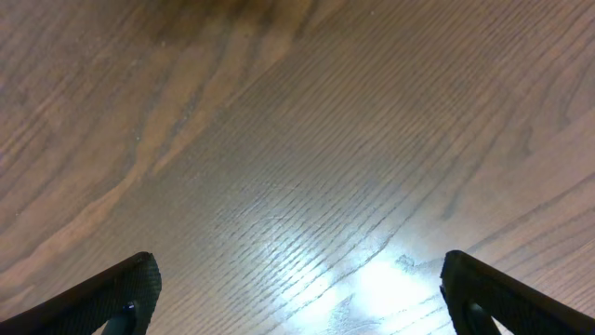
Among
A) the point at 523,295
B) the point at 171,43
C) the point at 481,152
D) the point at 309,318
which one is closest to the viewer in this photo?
the point at 523,295

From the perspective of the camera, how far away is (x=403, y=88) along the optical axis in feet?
0.711

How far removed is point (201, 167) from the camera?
22.6 centimetres

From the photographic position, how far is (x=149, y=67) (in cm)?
20.9

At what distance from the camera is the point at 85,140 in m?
0.219

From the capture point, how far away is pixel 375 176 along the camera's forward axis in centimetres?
23.1

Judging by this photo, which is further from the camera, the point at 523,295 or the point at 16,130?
the point at 16,130

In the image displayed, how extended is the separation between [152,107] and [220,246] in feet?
0.384

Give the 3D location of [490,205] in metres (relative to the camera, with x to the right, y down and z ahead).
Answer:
(0.156, 0.031, 0.239)

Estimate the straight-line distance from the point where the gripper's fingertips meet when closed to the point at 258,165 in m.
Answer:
0.139

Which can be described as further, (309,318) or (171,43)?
(309,318)

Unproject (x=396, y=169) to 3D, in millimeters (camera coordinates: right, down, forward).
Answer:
(78, 3, 230)

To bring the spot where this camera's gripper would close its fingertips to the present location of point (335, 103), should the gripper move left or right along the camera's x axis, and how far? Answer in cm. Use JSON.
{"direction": "right", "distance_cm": 2.9}

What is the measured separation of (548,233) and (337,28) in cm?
23.7

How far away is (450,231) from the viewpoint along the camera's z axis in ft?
0.796

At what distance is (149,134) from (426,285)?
0.828 feet

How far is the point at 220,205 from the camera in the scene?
23.3 centimetres

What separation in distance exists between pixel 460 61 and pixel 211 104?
180mm

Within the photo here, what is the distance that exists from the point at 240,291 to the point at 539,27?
0.299 metres

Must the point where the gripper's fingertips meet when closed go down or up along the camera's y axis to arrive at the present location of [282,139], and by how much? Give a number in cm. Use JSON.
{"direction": "up", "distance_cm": 5.5}

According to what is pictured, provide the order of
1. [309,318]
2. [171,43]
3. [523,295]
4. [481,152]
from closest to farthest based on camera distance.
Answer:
[523,295] → [171,43] → [481,152] → [309,318]

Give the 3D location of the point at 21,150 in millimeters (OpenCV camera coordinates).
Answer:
(-201, -12, 220)

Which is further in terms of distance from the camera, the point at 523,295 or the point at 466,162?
the point at 466,162

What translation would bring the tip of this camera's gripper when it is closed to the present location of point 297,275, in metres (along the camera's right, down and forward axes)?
(0.003, 0.055, 0.153)

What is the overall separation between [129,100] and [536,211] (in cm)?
32.5

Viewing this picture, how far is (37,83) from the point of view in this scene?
21.0 cm

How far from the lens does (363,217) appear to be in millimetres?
238
